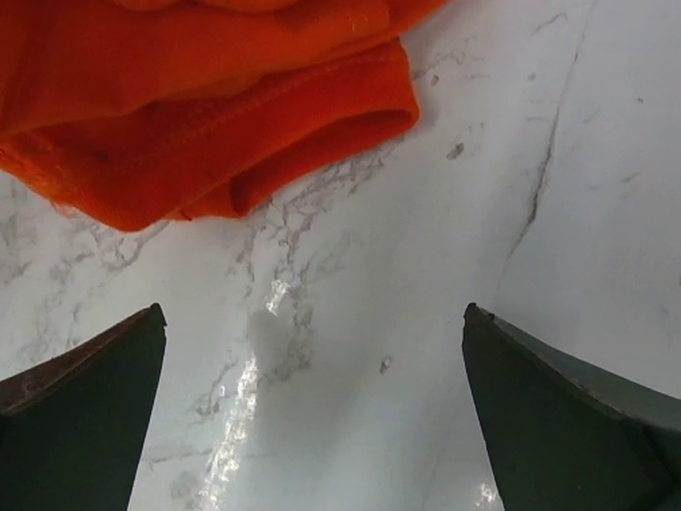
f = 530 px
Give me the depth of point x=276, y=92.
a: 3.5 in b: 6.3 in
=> b: 6.3 in
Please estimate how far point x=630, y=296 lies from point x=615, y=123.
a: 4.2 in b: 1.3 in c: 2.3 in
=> c: 2.3 in
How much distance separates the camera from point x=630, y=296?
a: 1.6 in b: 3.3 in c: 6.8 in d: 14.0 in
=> c: 6.8 in
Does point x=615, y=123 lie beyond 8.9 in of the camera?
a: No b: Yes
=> a: No
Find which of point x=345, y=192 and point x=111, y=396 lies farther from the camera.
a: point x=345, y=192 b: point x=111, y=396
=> a: point x=345, y=192
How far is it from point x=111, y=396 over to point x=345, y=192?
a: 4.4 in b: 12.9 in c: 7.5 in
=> a: 4.4 in
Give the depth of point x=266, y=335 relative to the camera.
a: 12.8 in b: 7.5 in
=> b: 7.5 in
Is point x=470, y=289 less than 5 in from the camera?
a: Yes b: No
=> b: No
